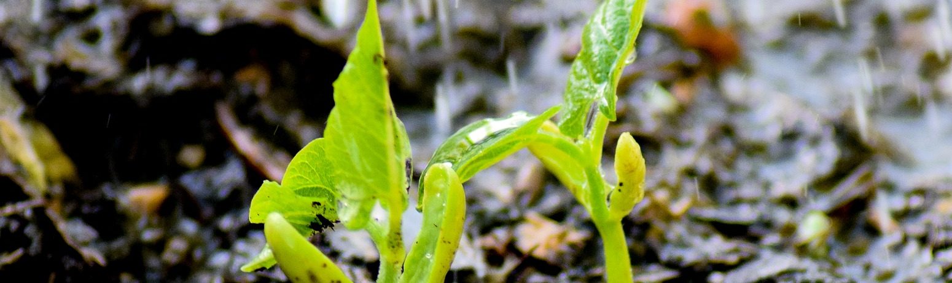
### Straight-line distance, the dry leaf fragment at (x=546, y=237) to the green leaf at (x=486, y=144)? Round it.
Roughly 4 inches

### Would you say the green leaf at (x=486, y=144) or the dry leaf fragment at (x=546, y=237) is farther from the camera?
The dry leaf fragment

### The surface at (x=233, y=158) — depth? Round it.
Roughly 12 inches

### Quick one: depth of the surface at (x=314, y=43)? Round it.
Roughly 14 inches

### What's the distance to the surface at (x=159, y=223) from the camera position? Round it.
Roughly 11 inches

